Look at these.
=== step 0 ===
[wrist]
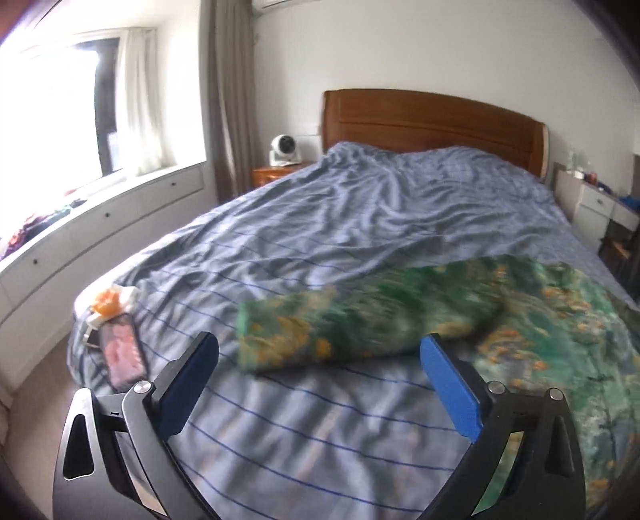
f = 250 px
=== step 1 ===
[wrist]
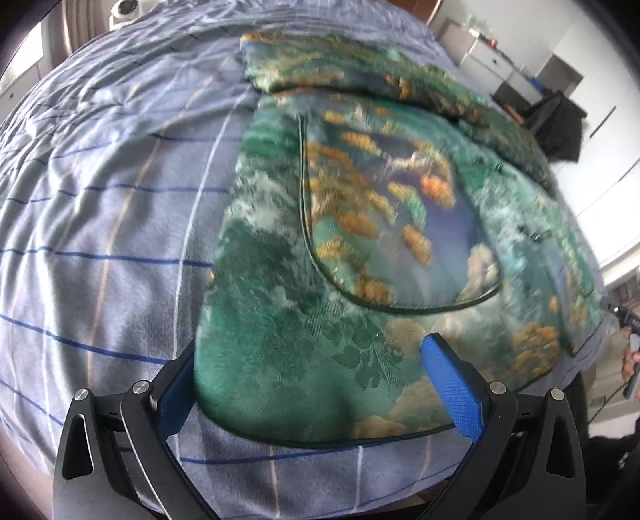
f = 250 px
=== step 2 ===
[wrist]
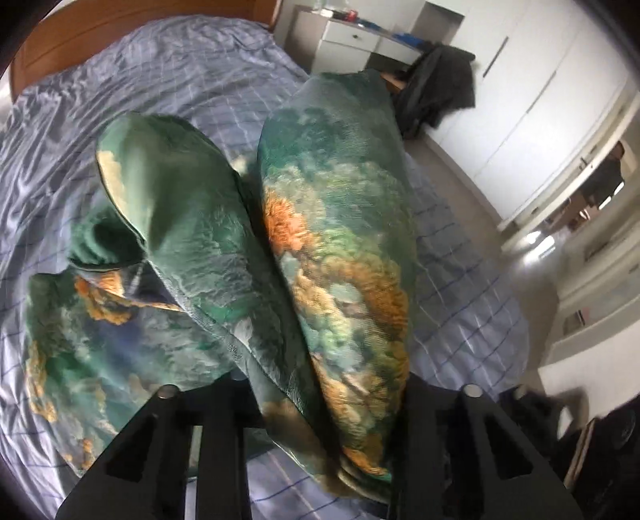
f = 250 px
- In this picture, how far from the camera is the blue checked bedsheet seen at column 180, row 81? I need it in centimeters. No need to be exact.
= 56
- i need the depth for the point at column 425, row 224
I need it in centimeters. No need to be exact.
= 46
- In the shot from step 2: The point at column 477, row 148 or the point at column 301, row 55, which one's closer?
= point at column 301, row 55
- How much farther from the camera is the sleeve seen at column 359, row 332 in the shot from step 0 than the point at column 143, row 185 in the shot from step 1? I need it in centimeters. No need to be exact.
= 16
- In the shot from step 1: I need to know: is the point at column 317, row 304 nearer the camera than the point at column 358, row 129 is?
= yes
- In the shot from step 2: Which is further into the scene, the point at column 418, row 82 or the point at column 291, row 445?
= point at column 418, row 82
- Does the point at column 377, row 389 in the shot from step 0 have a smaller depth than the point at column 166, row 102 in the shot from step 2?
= yes
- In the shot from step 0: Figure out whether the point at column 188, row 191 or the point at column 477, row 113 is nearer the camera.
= point at column 477, row 113
